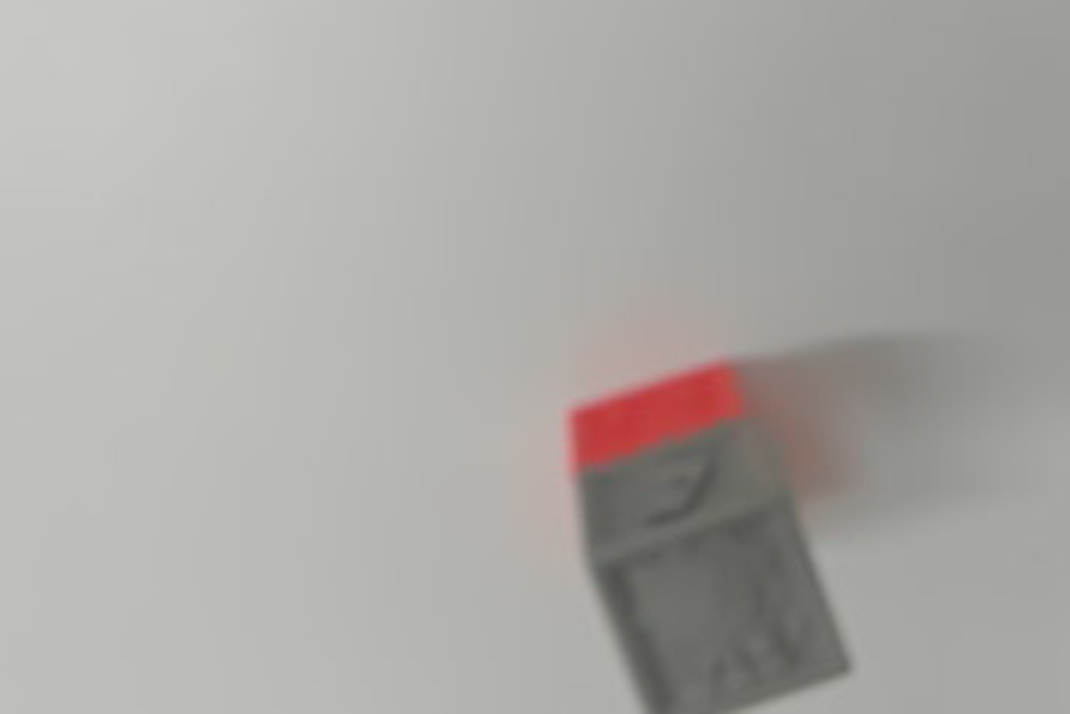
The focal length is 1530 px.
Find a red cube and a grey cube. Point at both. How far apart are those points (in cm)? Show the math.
Red cube: at (663, 425), depth ≈ 45.6 cm
Grey cube: at (723, 603), depth ≈ 38.8 cm
Gap in the image plane ≈ 3.5 cm
Depth gap = 45.6 − 38.8 = 6.8 cm
Total distance = √(gap in the image plane² + depth gap²) = √(3.5² + 6.8²) = 7.6 cm
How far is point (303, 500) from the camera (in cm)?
49.4
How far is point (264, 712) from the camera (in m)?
0.509
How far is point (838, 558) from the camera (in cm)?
49.8
